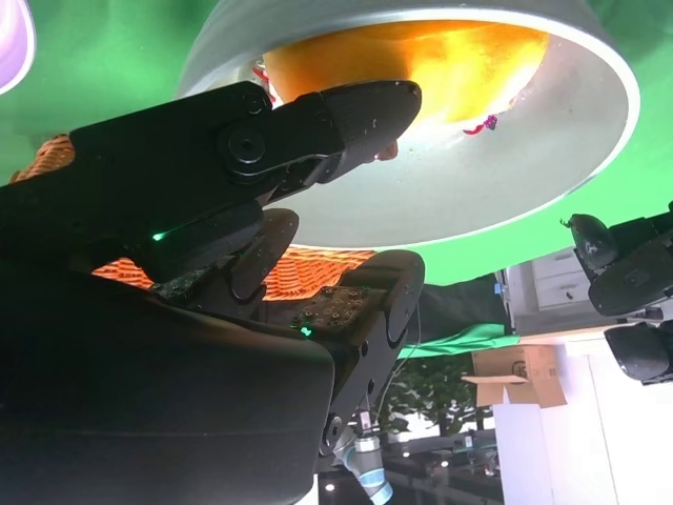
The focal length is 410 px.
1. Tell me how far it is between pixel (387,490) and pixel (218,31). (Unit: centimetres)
141.8 cm.
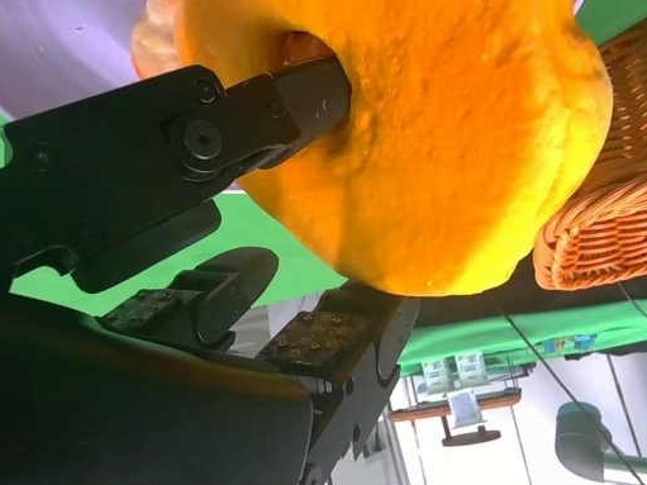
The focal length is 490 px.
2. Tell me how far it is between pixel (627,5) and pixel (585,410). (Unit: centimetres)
143.1 cm.
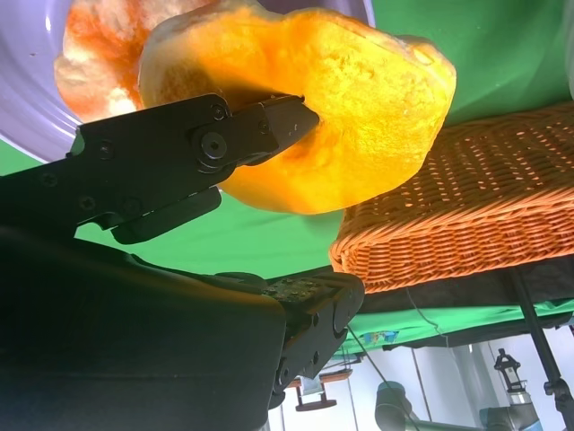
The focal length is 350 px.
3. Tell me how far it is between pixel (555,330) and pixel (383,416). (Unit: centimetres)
99.1 cm.
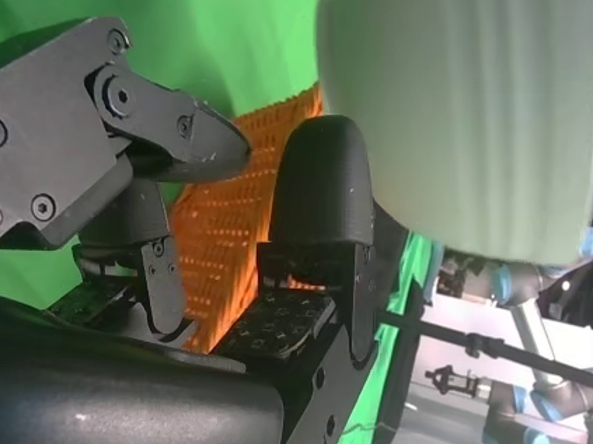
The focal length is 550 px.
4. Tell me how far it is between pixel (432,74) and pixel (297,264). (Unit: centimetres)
11.9 cm.
